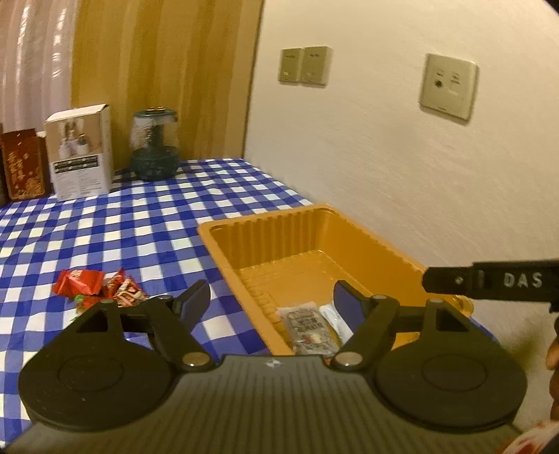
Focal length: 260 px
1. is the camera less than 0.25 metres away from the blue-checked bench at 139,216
Nope.
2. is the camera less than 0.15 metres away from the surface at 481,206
Nope.
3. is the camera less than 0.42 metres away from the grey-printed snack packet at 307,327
Yep.
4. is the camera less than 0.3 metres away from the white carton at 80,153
Nope.
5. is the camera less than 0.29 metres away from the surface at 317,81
Nope.
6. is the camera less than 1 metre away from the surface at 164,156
Yep.
